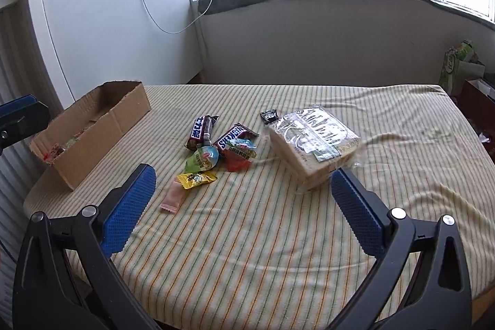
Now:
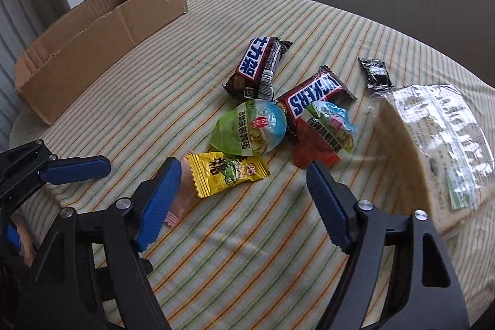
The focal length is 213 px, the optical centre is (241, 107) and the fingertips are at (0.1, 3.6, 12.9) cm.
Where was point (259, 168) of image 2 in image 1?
[211, 176]
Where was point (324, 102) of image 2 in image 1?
[235, 139]
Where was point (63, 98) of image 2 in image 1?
[82, 170]
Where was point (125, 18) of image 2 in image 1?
[115, 116]
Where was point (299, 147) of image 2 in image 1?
[228, 163]
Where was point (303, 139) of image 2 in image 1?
[228, 158]
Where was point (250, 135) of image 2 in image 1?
[202, 161]
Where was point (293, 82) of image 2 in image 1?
[222, 136]
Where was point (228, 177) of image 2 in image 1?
[196, 180]
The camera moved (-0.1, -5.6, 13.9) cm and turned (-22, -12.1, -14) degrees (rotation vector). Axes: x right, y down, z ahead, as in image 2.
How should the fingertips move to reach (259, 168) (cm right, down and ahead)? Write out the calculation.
In image 1: (211, 176)
Lens distortion: small
With the camera's turn undone = (211, 176) rotated by (22, 12.1, 14) degrees = (251, 89)
Shift in y = 89 - 168 = -79 px
Pixels from centre = 89 - 107 = -18 px
Depth = (focal length · move down - pixels from centre · move ahead) / shift = (213 · (-5.6) - (-18) · 13.9) / (-79) = (-1192.8 - (-250.2)) / (-79) = -942.6 / (-79) = 11.9 cm
Right of the camera = (x - centre x) · depth / focal length = (259 - 241) · 11.9 / 213 = 1.0 cm
Down from the camera = (y - centre y) · depth / focal length = (168 - 107) · 11.9 / 213 = 3.4 cm
From the fingertips = (right, down, depth) - fingertips = (1.0, 3.4, 11.9) - (0.1, 3.6, 12.9) = (0.9, -0.2, -1.0) cm
Between the fingers? yes
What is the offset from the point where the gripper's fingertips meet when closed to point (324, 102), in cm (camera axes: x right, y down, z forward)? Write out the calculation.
In image 1: (235, 139)
Lens distortion: small
With the camera's turn undone = (235, 139) rotated by (22, 12.1, 14) degrees = (283, 60)
Shift in y = 60 - 102 = -42 px
Pixels from centre = 60 - 107 = -47 px
Depth = (focal length · move down - pixels from centre · move ahead) / shift = (213 · (-5.6) - (-47) · 13.9) / (-42) = (-1192.8 - (-653.3)) / (-42) = -539.5 / (-42) = 12.8 cm
Right of the camera ≈ 5.2 cm
Down from the camera ≈ -0.3 cm
From the fingertips = (right, down, depth) - fingertips = (5.2, -0.3, 12.8) - (0.1, 3.6, 12.9) = (5.1, -3.9, -0.1) cm
Between the fingers? no
